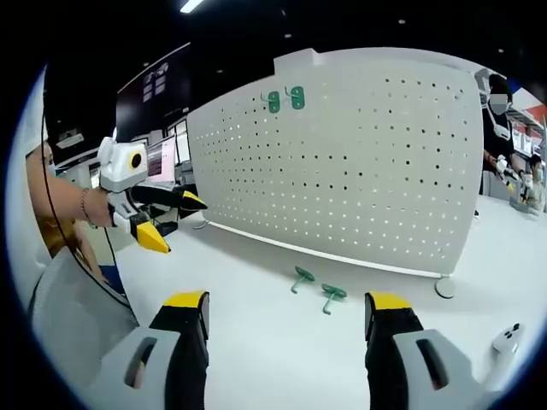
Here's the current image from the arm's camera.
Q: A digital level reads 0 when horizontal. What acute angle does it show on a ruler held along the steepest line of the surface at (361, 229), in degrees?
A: 90
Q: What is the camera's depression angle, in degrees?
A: 19
